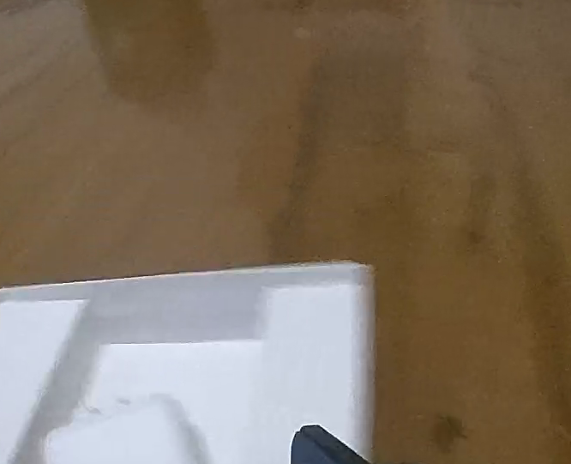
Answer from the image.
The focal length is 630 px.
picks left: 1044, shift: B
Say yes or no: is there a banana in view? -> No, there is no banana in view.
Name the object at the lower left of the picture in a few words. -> A white box or tray
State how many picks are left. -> There are 1044 picks left.
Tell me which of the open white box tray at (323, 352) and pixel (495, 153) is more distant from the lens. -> pixel (495, 153)
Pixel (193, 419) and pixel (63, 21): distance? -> approx. 0.767 meters
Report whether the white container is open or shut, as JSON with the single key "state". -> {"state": "open"}
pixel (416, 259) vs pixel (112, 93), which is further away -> pixel (112, 93)
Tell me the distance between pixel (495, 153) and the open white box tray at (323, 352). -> approx. 0.214 meters
